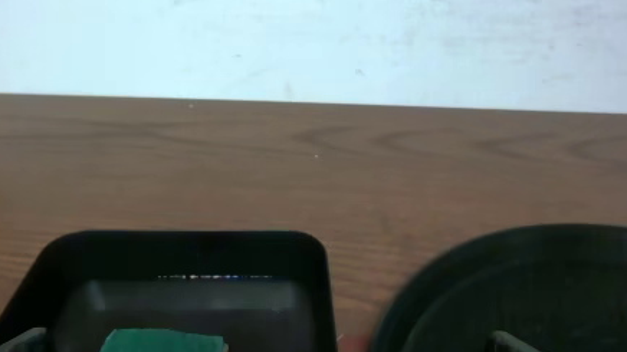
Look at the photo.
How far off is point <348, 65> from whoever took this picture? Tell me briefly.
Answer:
Depth: 588 mm.
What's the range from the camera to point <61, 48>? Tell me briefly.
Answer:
591 mm, roughly.
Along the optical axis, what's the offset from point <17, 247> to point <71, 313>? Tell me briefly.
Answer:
-60 mm, approximately.
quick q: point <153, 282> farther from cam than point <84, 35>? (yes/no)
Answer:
no
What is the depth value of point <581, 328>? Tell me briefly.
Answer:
It's 309 mm away.
